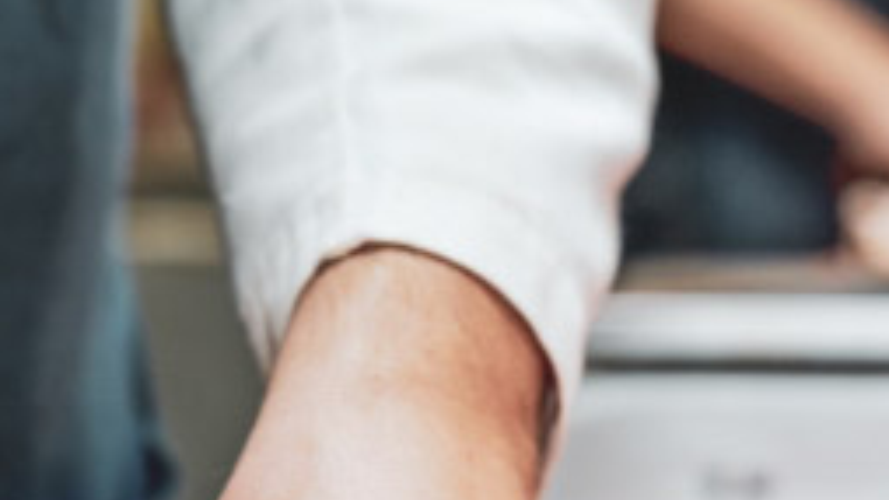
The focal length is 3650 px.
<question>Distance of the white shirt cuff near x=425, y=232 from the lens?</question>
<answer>87.4 cm</answer>
